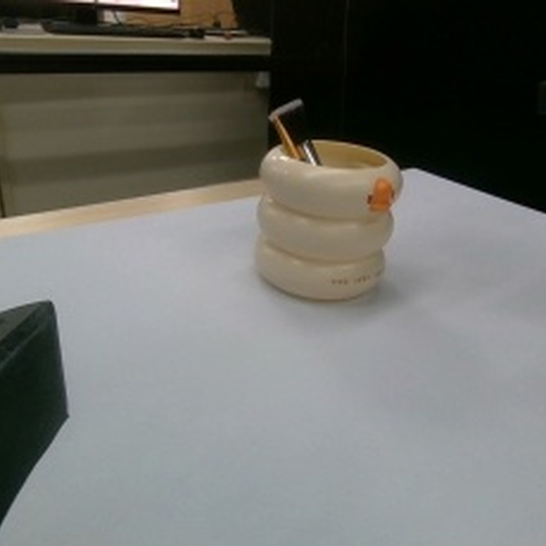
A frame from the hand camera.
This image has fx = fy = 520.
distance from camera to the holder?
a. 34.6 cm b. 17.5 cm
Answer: a
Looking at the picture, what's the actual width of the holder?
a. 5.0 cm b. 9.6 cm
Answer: b
